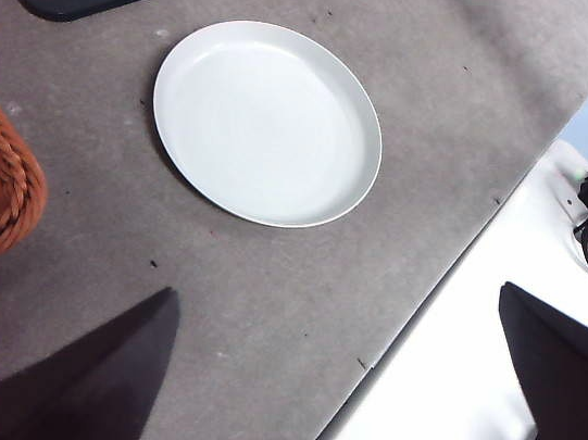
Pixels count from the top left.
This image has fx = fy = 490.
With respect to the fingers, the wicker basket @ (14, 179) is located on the left.
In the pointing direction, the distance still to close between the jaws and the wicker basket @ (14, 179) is 12.8 centimeters.
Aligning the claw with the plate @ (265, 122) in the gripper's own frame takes 6.3 centimeters left and 2.6 centimeters down.
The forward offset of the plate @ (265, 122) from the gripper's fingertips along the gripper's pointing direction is 29.0 centimeters.
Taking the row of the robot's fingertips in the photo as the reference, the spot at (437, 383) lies below it.
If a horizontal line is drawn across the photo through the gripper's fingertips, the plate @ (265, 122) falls above it.
